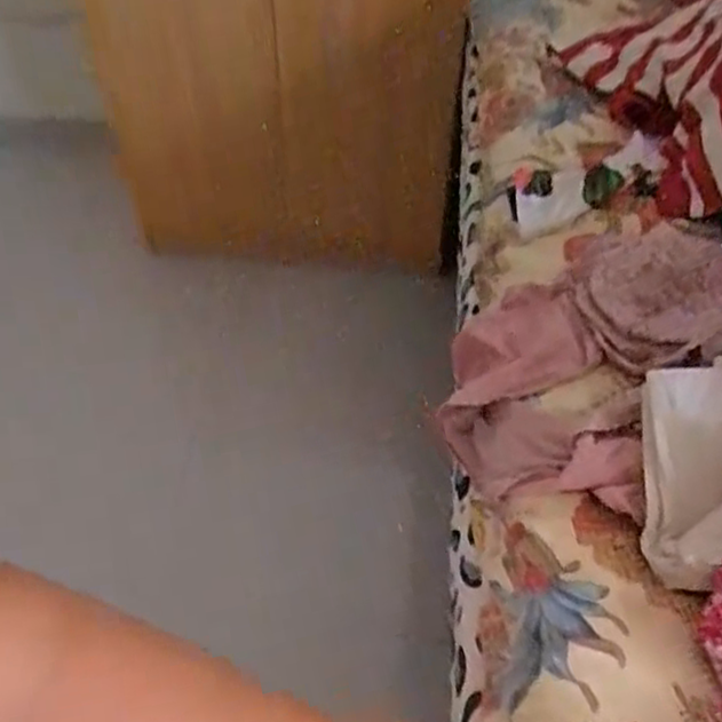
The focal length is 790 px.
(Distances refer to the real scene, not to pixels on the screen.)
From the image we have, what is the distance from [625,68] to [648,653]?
0.648 meters

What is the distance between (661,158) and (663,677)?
522mm

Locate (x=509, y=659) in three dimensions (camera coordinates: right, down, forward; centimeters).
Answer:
(9.3, 18.7, 49.2)

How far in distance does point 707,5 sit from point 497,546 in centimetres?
62.4

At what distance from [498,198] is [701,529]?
39.6cm

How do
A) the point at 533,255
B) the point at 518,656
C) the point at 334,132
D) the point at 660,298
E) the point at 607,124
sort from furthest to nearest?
1. the point at 334,132
2. the point at 607,124
3. the point at 533,255
4. the point at 660,298
5. the point at 518,656

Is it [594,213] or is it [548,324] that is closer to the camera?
[548,324]

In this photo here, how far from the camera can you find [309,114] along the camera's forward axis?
1341 millimetres

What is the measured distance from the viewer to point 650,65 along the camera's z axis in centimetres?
85.1

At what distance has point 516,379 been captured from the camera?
2.050ft

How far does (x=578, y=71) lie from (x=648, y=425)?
20.35 inches

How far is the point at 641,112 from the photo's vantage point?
32.88 inches

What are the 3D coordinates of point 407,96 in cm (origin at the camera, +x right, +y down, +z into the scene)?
(7.6, -43.5, 131.9)

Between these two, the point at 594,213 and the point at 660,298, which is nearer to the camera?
the point at 660,298

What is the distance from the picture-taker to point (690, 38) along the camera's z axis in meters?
0.831

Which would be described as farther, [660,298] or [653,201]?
[653,201]

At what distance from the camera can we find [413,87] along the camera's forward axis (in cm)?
131.3

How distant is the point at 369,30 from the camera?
3.905 ft

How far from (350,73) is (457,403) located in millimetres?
786

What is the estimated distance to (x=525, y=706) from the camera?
1.502ft

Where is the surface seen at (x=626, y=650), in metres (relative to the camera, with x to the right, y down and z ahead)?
(0.157, 0.172, 0.470)

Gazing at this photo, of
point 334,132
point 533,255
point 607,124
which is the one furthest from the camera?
point 334,132

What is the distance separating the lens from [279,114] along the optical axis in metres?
1.378
